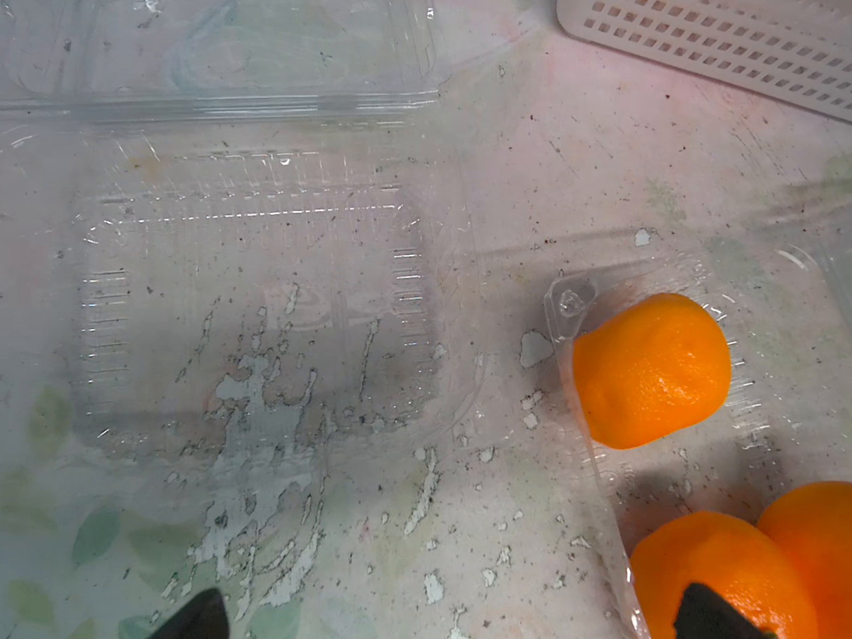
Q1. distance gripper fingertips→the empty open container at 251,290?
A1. 193 mm

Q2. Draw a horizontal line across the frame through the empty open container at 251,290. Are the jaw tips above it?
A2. no

